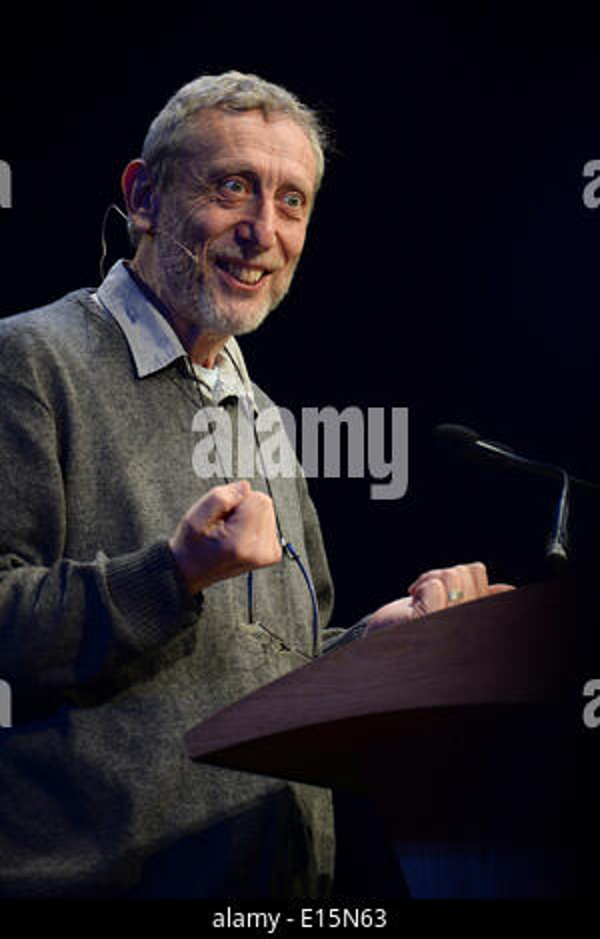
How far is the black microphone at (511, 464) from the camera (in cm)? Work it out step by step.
Opposite edges: (444, 423), (564, 561)
Physical size across the view ≈ 15.5 cm
Apparent size = sqrt((564 - 444)^2 + (561 - 423)^2) = 183 px
Focal length ≈ 5260 px
Depth = focal length * physical size / apparent size = 5260 * 15.5 / 183 = 445.5 cm
